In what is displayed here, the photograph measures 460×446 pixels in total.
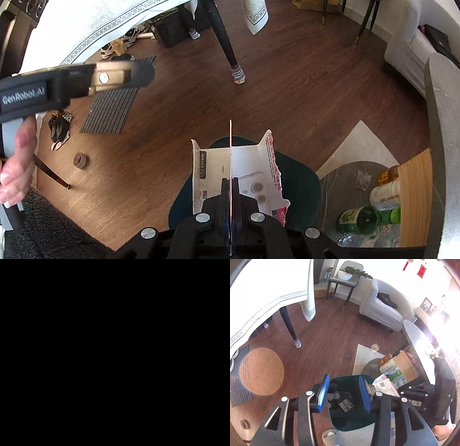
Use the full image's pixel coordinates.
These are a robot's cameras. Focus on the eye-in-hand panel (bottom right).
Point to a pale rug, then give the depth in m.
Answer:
(363, 356), 0.809 m

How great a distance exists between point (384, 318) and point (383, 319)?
0.77 inches

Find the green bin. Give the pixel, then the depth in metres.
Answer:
(353, 420), 0.356 metres

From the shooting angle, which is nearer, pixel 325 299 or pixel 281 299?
pixel 281 299

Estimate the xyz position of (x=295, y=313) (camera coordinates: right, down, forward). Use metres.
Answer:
(-0.602, -0.505, 0.893)

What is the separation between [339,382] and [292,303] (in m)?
0.415

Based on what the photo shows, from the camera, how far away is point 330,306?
1.178 metres

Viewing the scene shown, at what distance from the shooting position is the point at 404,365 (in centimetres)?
34.4

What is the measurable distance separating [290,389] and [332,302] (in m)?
1.354

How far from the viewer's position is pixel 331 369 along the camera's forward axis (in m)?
0.653

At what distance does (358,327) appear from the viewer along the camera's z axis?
3.455 feet

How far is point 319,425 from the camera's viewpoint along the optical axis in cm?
40.4

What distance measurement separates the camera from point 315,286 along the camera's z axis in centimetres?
165.2

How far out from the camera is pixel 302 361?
0.613 meters

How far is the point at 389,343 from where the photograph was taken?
1074 millimetres

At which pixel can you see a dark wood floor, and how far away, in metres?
(330, 339), 0.811 metres

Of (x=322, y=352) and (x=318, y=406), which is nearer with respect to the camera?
(x=318, y=406)

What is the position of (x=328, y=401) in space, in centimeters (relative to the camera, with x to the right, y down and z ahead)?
(-9.9, 29.3, 48.8)

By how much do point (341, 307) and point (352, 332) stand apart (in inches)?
22.40

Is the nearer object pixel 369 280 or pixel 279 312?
pixel 279 312
